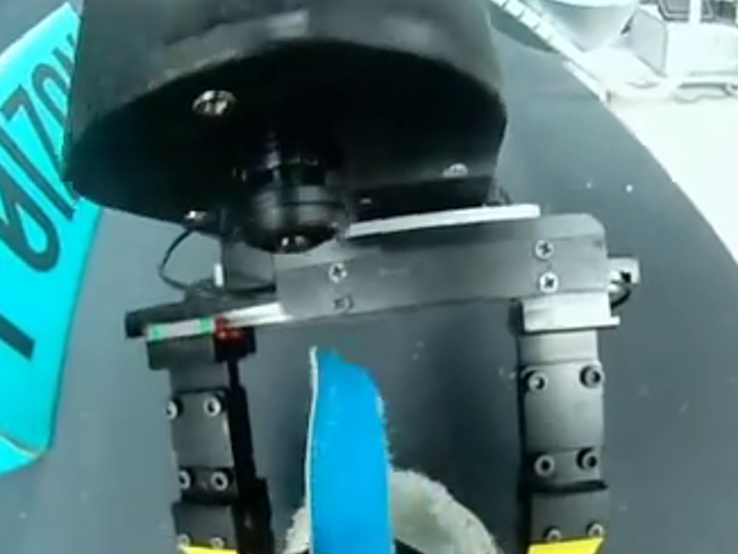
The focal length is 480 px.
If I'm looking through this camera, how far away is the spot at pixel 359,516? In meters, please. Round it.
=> 0.08 meters.
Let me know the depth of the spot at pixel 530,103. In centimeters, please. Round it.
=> 29 centimeters.
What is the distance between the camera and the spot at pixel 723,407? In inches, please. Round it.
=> 6 inches.
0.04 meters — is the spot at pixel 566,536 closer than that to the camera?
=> No.
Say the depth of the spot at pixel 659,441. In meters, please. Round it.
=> 0.15 meters.
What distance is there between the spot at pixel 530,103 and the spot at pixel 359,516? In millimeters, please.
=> 284 millimeters.
